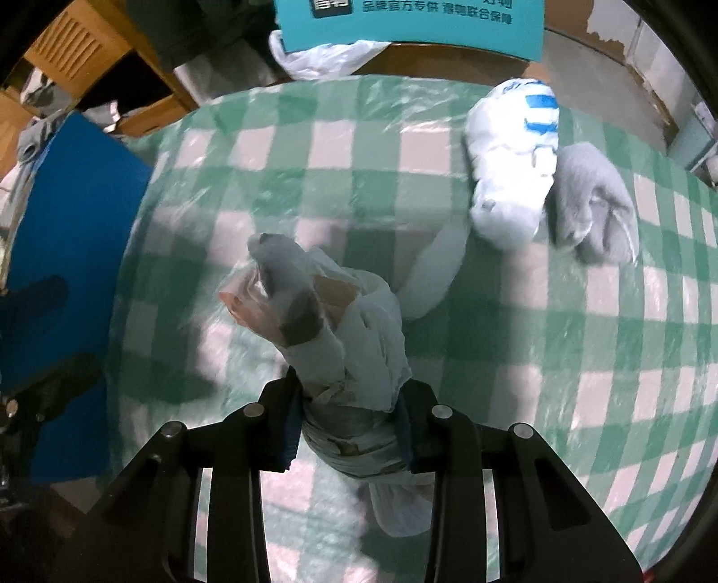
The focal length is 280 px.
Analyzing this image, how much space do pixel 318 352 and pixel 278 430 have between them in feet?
0.09

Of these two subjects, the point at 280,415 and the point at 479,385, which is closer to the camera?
the point at 280,415

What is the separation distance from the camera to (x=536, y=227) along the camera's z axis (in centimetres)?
10.5

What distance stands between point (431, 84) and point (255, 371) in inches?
8.08

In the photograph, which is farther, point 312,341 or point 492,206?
point 492,206

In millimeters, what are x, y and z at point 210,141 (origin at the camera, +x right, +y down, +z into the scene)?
(-104, -113, 169)

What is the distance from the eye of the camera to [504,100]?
0.09 metres

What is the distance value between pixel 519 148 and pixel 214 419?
0.21 meters

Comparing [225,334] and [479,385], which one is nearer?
[479,385]

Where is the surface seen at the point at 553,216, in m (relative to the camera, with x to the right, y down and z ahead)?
(0.119, -0.042, 0.124)

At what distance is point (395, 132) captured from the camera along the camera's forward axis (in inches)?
5.76

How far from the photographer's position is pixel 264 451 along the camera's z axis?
0.06 metres

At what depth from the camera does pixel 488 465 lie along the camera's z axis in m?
0.06

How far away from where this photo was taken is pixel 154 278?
156 mm

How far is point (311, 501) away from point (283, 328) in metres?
0.12

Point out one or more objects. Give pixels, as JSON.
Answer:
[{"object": "grey sock", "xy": [593, 211]}, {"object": "green-checked table cover", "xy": [584, 341]}]

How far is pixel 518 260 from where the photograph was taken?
0.420ft

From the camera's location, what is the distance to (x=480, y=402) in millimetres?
121
